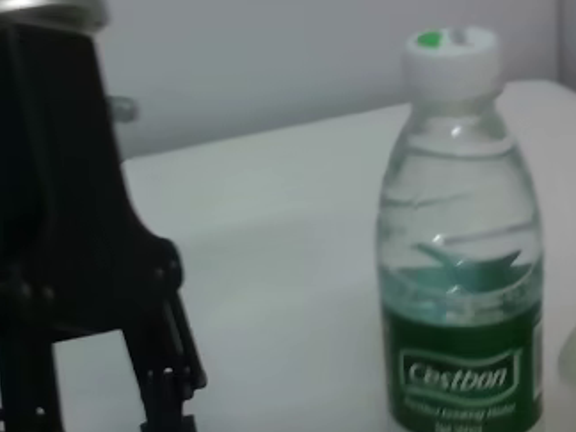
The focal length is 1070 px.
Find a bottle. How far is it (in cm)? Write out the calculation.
Position in the image: (461, 223)
Edges: (379, 263), (543, 263)
Apparent size = 543 - 379 = 164 px
Actual size: about 5.7 cm
Depth = focal length * actual size / apparent size = 1070 * 5.7 / 164 = 37.2 cm
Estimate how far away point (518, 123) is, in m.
0.768
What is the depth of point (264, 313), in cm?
57.2
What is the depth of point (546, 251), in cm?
59.2
